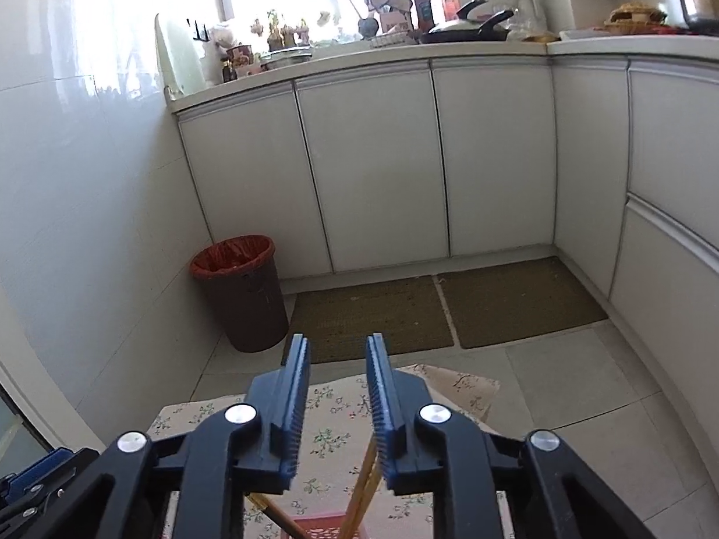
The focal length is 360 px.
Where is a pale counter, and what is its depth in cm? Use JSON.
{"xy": [462, 50], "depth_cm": 85.9}
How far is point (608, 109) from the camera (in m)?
0.64
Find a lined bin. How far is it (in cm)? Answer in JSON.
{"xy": [243, 301], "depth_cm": 98.1}
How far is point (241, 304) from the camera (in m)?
0.98
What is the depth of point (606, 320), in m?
0.84
